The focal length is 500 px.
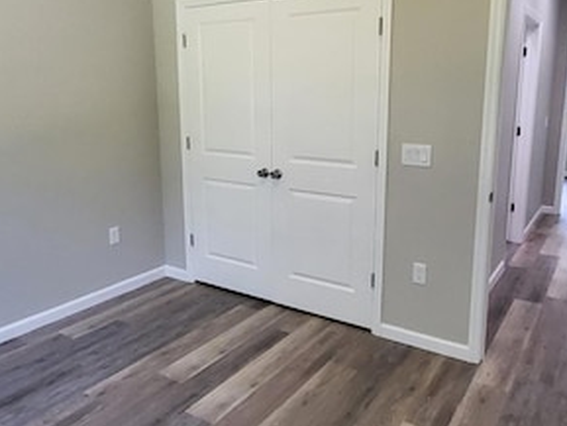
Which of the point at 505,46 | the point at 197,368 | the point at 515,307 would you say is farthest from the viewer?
the point at 515,307

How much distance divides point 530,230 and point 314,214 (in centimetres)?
300

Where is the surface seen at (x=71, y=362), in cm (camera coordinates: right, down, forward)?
(-111, 77, 271)

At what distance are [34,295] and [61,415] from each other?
989mm

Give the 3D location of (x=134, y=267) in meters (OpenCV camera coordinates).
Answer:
(-1.05, 0.38, 3.60)

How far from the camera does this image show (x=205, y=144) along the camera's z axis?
3.39 meters

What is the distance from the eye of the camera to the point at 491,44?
7.29 feet

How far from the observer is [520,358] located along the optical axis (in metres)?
2.66

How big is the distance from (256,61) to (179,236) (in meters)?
1.43

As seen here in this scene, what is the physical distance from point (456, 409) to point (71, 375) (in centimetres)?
185

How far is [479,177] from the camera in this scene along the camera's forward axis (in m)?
2.40

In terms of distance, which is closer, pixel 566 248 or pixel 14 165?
pixel 14 165

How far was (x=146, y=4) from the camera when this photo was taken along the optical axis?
3.28 meters

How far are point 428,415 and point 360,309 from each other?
84cm

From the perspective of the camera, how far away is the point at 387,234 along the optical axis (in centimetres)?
276

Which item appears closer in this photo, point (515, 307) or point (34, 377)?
point (34, 377)

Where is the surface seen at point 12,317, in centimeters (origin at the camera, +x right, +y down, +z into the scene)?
(-154, 59, 294)

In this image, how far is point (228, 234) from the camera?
11.4 ft

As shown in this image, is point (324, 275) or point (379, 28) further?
point (324, 275)

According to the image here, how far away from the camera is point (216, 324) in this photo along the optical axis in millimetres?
3095

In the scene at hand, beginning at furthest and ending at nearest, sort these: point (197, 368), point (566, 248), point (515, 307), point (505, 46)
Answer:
point (566, 248), point (515, 307), point (197, 368), point (505, 46)

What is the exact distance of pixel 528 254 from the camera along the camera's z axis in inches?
169

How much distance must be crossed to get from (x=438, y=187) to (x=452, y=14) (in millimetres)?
840
